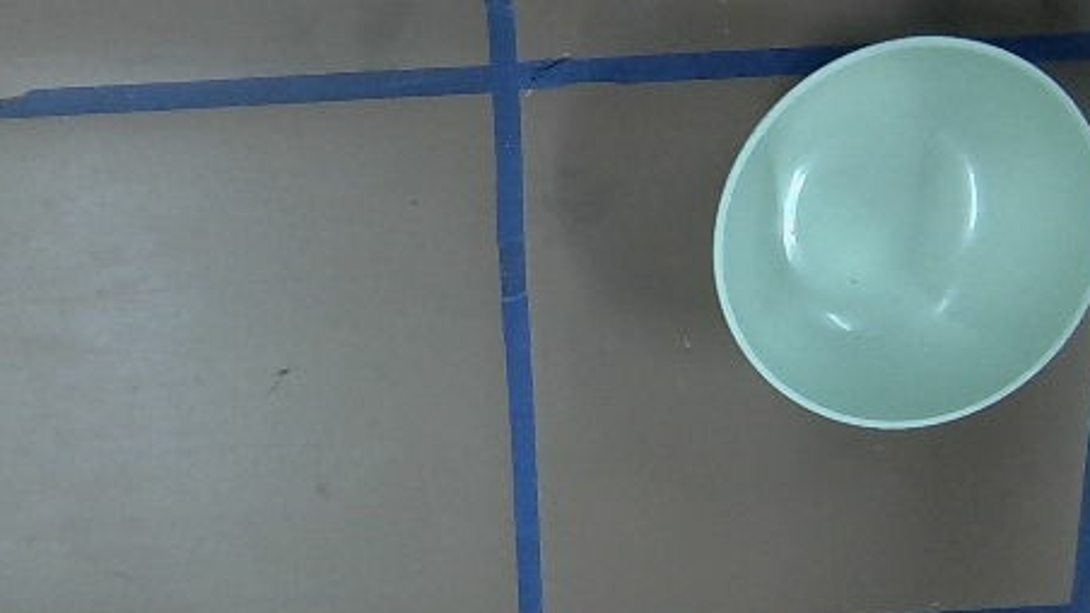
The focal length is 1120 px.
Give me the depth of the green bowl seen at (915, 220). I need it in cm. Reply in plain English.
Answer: In this image, the depth of the green bowl seen at (915, 220) is roughly 43.2 cm.
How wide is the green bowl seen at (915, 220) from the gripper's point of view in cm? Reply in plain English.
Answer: The green bowl seen at (915, 220) has a width of 13.6 cm.
